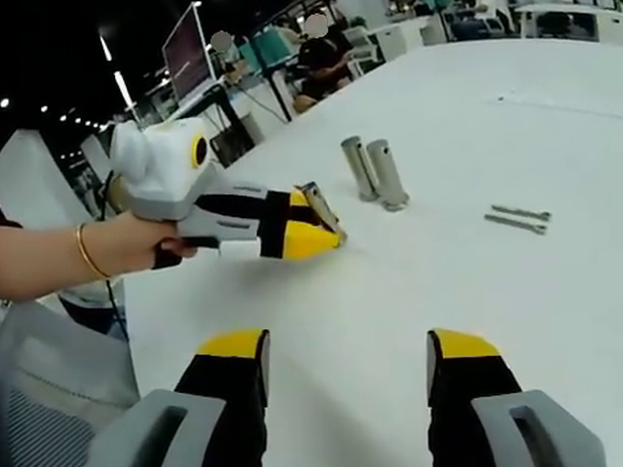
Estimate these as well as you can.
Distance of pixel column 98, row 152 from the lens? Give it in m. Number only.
3.653
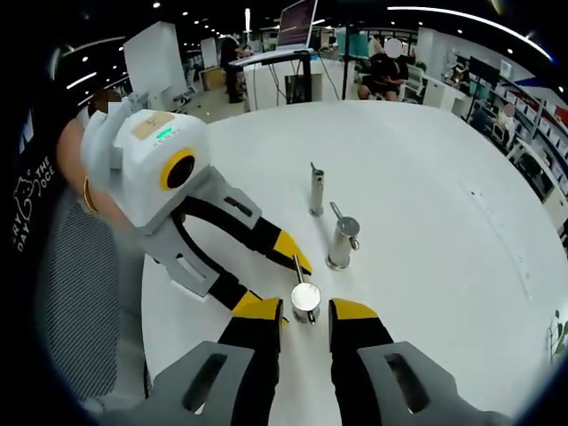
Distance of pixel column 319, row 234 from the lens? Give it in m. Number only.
0.218
